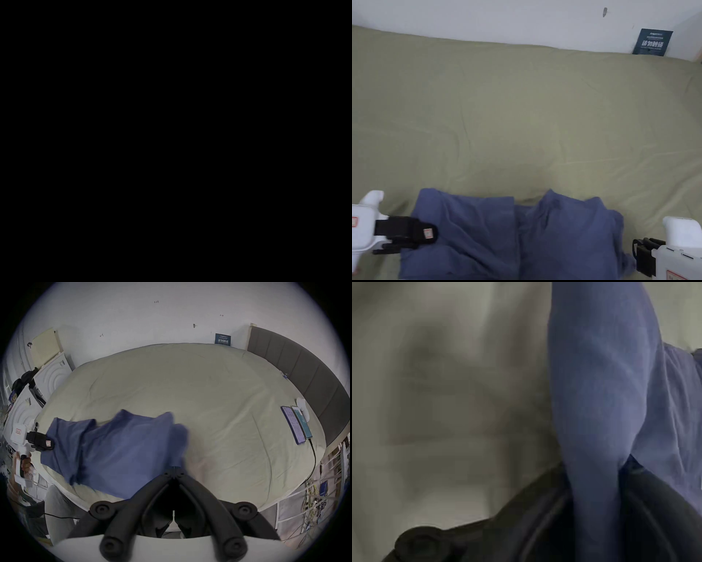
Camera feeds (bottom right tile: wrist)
Q1. quick q: the shirt at pixel x=600, y=362 farther from cam than the surface at x=495, y=408?
A1. Nope.

Q2. distance camera the surface at x=517, y=299
(Unit: centimetres)
A2. 11.6

Q3. 5 centimetres: is the surface at x=594, y=363 farther than that from the camera?
A3. Yep.

Q4. is the camera less than 18 centimetres away from the surface at x=501, y=405
A4. Yep.

Q5. Which one is deeper in the image, the surface at x=575, y=501 or the surface at x=498, y=314?
A5. surface at x=498, y=314

